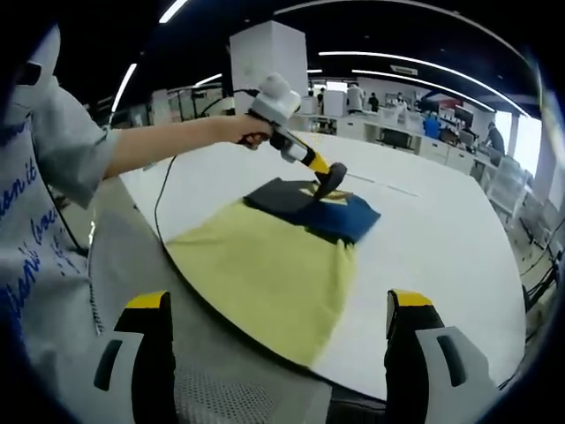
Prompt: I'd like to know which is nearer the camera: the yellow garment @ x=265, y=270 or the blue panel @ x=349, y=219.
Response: The yellow garment.

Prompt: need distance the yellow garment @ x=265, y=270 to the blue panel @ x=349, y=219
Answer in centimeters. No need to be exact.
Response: 22 cm.

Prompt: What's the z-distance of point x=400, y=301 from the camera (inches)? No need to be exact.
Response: 3 in.

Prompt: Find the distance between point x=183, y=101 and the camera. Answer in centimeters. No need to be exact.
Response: 511 cm.

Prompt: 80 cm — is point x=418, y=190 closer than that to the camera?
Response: Yes.

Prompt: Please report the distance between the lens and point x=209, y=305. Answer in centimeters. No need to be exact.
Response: 25 cm.

